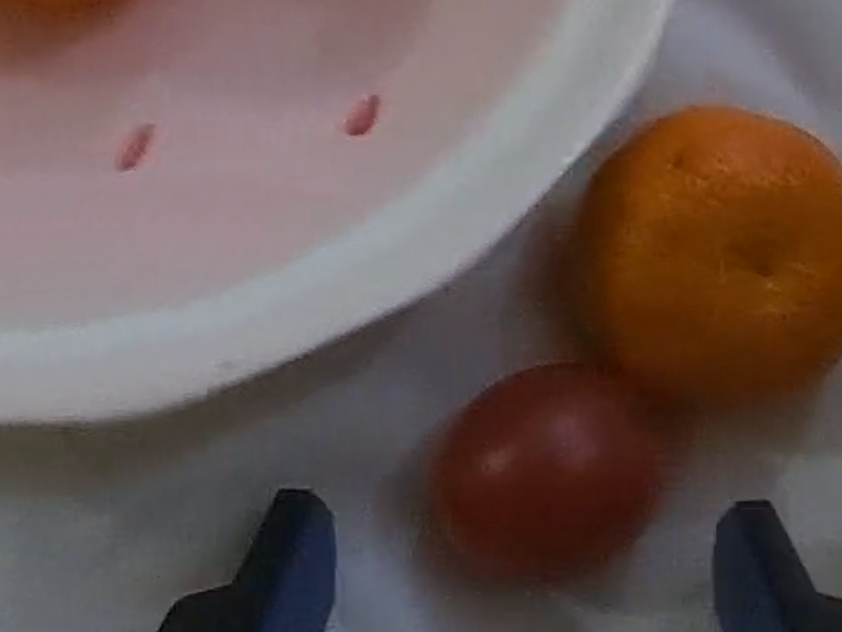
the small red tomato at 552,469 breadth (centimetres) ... 3
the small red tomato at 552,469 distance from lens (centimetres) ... 12
